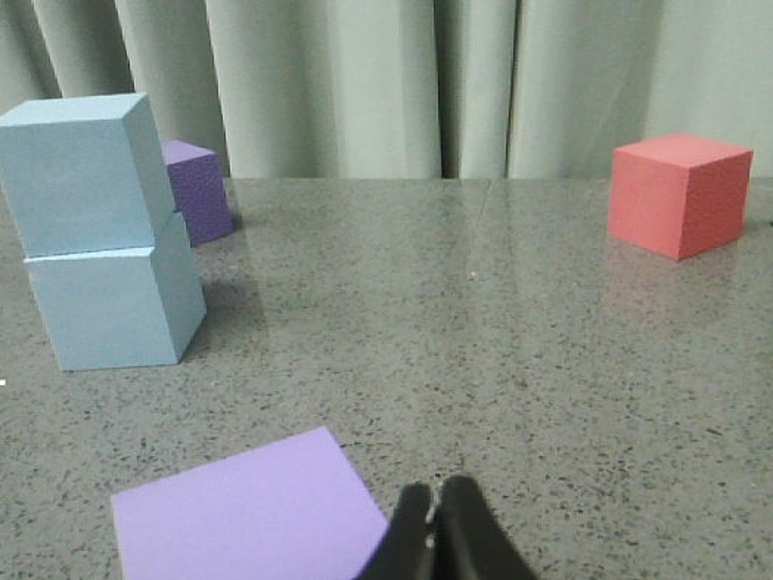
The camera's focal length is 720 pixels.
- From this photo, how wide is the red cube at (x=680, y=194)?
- 9 cm
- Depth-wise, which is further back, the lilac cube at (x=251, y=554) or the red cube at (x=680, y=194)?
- The red cube
